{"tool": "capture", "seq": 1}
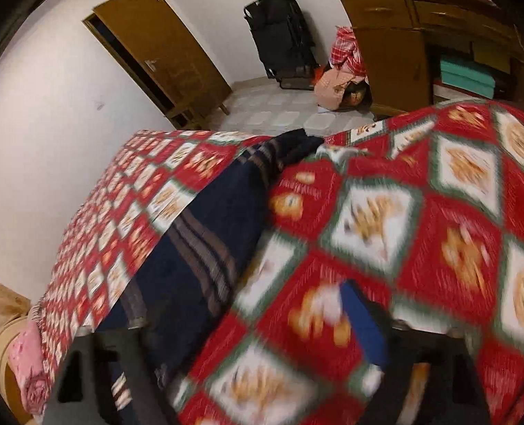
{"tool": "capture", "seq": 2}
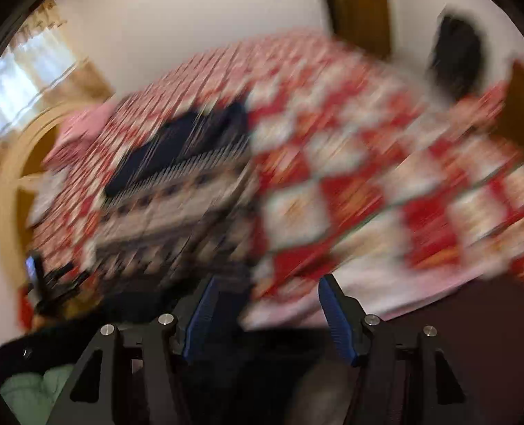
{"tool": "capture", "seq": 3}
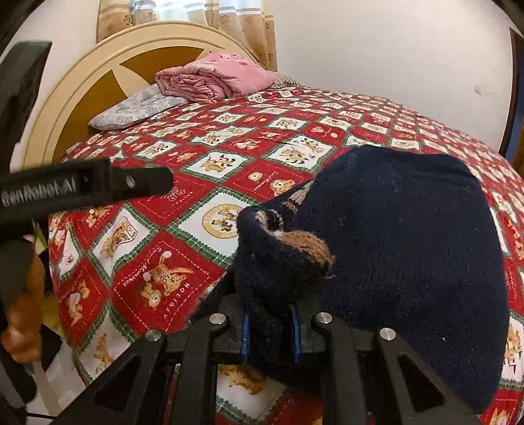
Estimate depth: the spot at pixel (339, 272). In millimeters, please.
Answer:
108
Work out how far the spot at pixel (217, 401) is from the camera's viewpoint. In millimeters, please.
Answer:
93
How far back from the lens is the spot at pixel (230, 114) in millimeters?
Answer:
597
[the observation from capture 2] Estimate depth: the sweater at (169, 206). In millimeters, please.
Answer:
385
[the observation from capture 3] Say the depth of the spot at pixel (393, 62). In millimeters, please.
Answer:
1279
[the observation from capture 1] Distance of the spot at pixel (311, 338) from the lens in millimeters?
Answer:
145
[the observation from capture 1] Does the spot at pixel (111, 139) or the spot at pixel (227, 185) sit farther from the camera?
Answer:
spot at pixel (111, 139)
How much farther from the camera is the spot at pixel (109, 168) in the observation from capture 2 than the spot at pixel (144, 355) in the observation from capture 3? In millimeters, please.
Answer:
579
